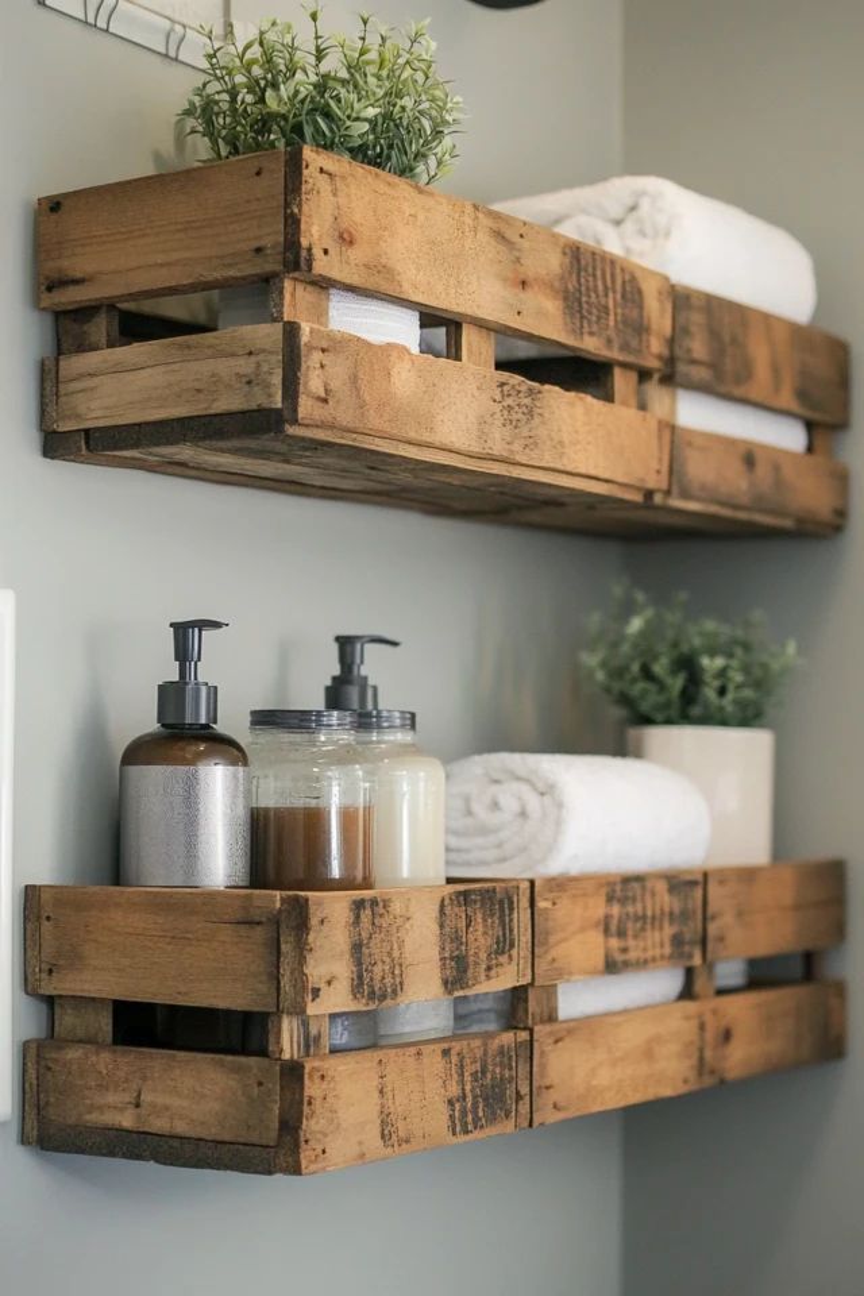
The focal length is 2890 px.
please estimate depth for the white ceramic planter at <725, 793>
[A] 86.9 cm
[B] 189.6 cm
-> [B]
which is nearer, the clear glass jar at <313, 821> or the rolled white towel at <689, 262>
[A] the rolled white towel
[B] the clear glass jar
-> [B]
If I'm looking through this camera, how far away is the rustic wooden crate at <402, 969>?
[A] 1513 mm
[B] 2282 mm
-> [A]
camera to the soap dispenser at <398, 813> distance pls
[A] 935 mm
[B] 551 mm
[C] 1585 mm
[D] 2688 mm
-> [C]
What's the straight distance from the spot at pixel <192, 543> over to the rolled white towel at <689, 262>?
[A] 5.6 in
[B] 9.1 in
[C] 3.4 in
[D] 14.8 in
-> [D]
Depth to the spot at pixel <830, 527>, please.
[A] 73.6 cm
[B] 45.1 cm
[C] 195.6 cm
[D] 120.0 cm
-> [C]
